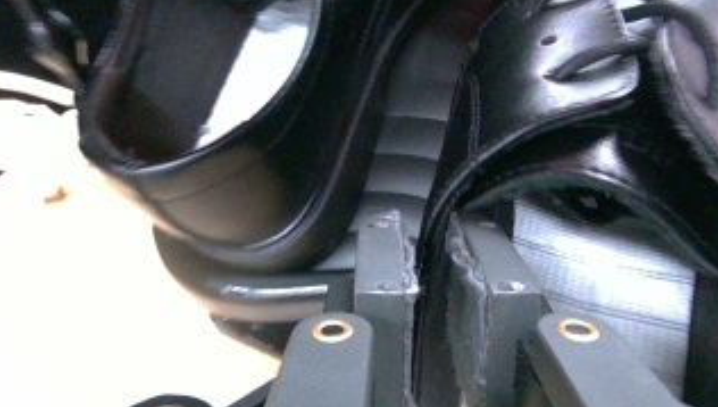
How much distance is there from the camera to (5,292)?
0.360m

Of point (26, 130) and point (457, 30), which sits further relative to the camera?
point (26, 130)

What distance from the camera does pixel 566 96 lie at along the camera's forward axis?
0.308ft

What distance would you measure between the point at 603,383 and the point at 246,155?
123 millimetres

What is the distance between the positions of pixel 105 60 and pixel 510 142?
0.490ft

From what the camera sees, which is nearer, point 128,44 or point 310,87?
point 310,87

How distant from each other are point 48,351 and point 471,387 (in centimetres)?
33.6

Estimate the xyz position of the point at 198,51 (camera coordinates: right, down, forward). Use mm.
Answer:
(-66, -63, 212)

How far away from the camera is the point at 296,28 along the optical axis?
23.0cm

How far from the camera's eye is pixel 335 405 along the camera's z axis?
0.187 feet

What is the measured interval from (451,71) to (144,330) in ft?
0.835

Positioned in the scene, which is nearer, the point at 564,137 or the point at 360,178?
the point at 564,137

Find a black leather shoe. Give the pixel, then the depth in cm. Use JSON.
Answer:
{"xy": [612, 146], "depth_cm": 9.2}

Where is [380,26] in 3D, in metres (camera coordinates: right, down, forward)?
(0.008, -0.066, 0.188)

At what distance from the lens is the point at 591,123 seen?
9.3cm

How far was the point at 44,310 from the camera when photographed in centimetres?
34.7

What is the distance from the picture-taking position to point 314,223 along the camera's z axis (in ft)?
0.646

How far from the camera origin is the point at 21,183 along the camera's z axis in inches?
17.04
